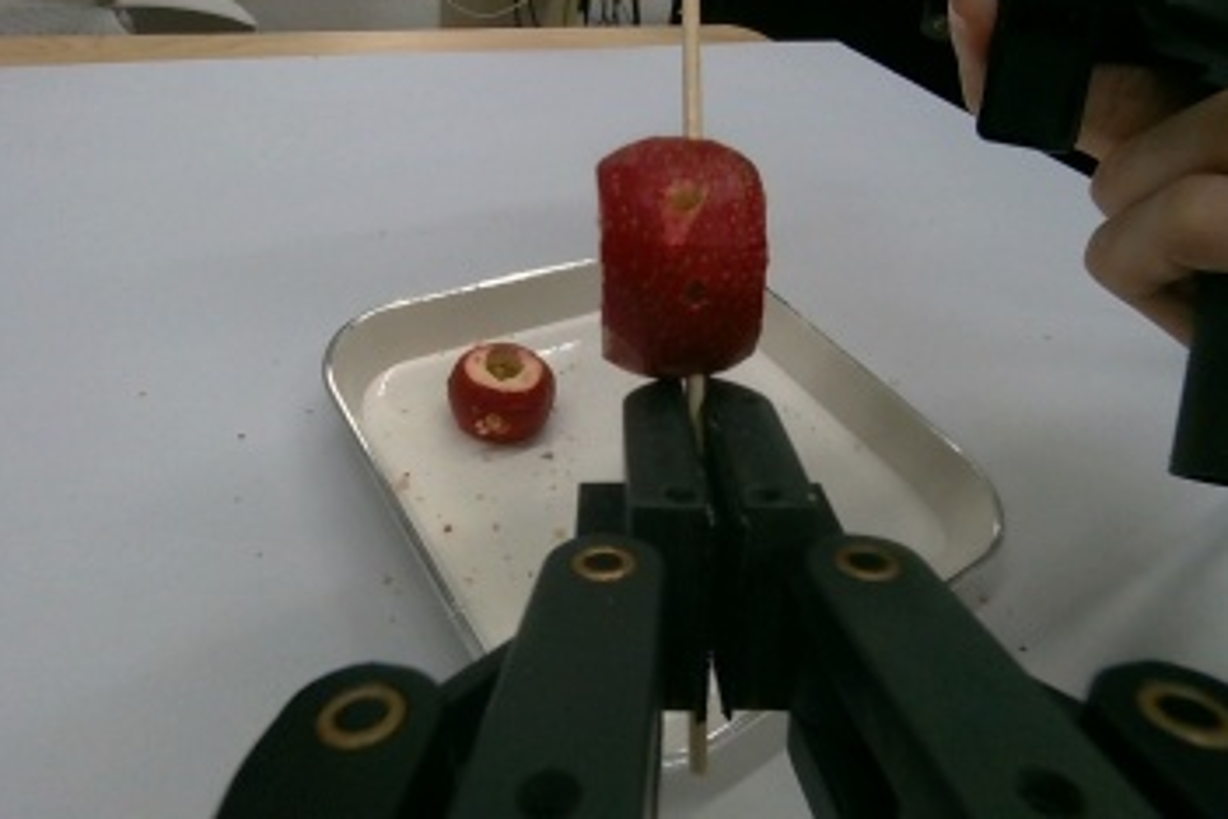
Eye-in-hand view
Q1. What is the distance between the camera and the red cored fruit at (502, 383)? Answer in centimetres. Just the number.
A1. 20.4

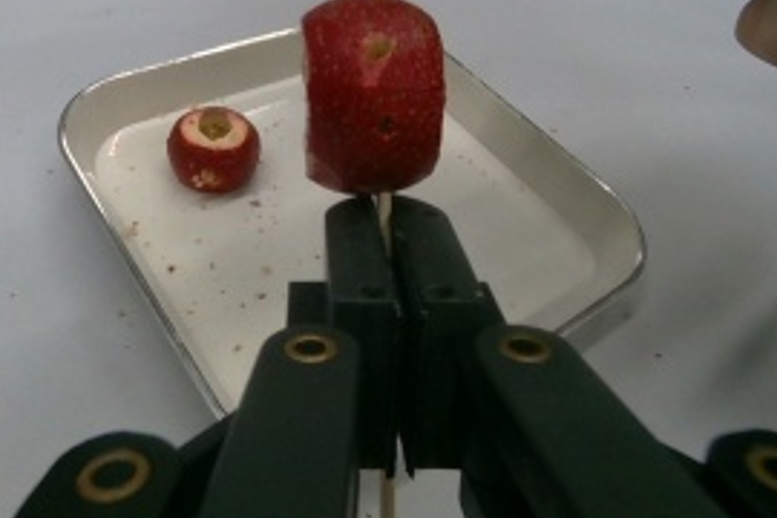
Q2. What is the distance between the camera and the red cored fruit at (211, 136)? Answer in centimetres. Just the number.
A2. 20.0

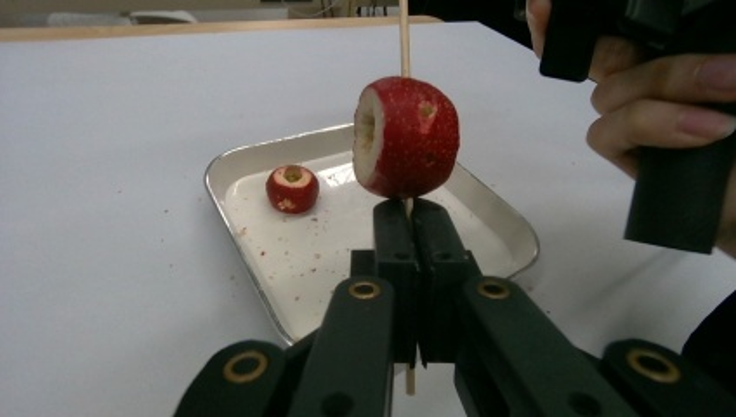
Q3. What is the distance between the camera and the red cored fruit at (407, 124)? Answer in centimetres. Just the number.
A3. 8.1

